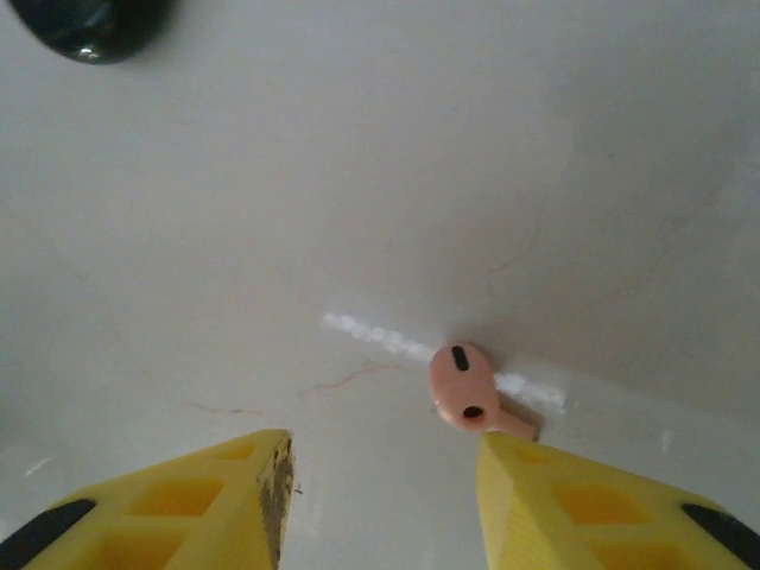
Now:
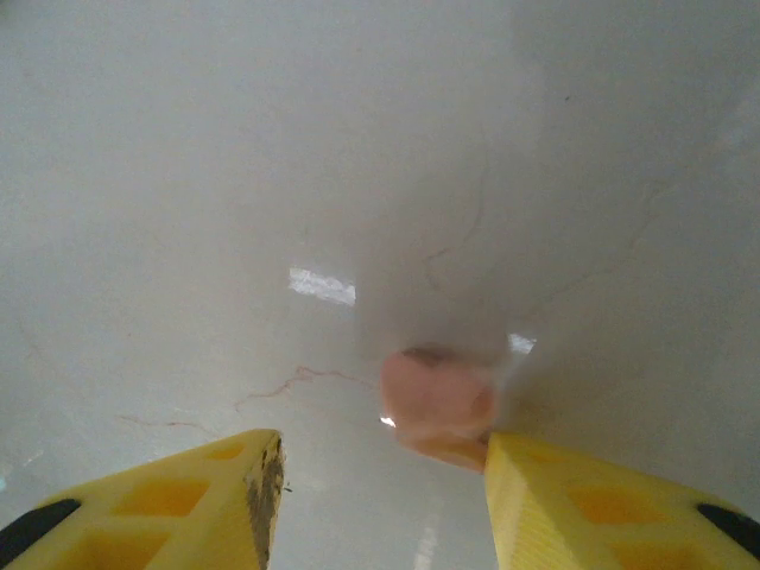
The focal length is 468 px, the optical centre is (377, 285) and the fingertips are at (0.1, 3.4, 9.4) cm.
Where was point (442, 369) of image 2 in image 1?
[492, 363]
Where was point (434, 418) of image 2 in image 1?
[481, 406]
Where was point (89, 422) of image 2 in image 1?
[157, 407]
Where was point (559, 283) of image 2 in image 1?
[594, 296]
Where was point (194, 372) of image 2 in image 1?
[262, 364]
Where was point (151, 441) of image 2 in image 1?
[212, 427]
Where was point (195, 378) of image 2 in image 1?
[263, 370]
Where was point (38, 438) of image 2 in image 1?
[104, 422]
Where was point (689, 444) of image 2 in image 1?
[692, 438]
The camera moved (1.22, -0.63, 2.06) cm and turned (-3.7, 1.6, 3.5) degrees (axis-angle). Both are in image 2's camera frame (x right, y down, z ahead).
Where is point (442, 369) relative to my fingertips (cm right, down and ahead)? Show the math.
Match in image 1: (492, 363)
Lens distortion: small
Without the rotation = (492, 363) rotated by (3.7, -1.6, -3.5) degrees = (481, 325)
Shift in y = 325 - 369 = -44 px
Pixels from centre = 325 - 285 = 40 px
Depth = (focal length * move down - pixels from centre * move ahead) / shift = (468 * (-0.63) - 40 * 2.06) / (-44) = (-294.84 - 82.4) / (-44) = -377.24 / (-44) = 8.6 cm
Right of the camera = (x - centre x) * depth / focal length = (442 - 377) * 8.6 / 468 = 1.2 cm
Down from the camera = (y - centre y) * depth / focal length = (369 - 285) * 8.6 / 468 = 1.5 cm
From the fingertips = (right, down, depth) - fingertips = (1.2, 1.5, 8.6) - (0.1, 3.4, 9.4) = (1.1, -1.9, -0.8) cm
Between the fingers? no
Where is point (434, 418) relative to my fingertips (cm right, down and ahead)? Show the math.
Match in image 1: (481, 406)
Lens distortion: small
Without the rotation = (481, 406) rotated by (3.7, -1.6, -3.5) degrees = (472, 368)
Shift in y = 368 - 418 = -50 px
Pixels from centre = 368 - 285 = 83 px
Depth = (focal length * move down - pixels from centre * move ahead) / shift = (468 * (-0.63) - 83 * 2.06) / (-50) = (-294.84 - 170.98) / (-50) = -465.82 / (-50) = 9.3 cm
Right of the camera = (x - centre x) * depth / focal length = (434 - 377) * 9.3 / 468 = 1.1 cm
Down from the camera = (y - centre y) * depth / focal length = (418 - 285) * 9.3 / 468 = 2.6 cm
From the fingertips = (right, down, depth) - fingertips = (1.1, 2.6, 9.3) - (0.1, 3.4, 9.4) = (1.0, -0.8, -0.1) cm
Between the fingers? yes
